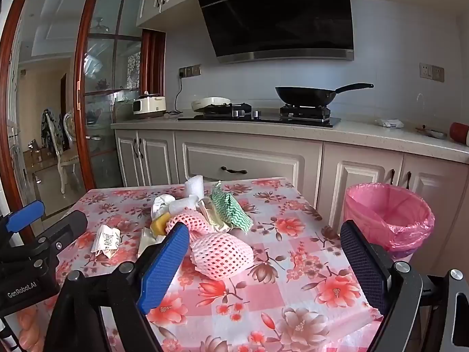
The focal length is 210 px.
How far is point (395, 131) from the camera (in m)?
0.770
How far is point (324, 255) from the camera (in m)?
0.388
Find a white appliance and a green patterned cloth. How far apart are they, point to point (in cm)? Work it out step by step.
White appliance: pixel (151, 105), depth ≈ 141.7 cm
Green patterned cloth: pixel (229, 210), depth ≈ 42.9 cm
Difference in the image plane ≈ 99.9 cm
Depth difference = 141.7 − 42.9 = 98.8 cm
Straight-line distance = √(difference in the image plane² + depth difference²) = √(99.9² + 98.8²) = 140.5 cm
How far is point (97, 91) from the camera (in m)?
1.226
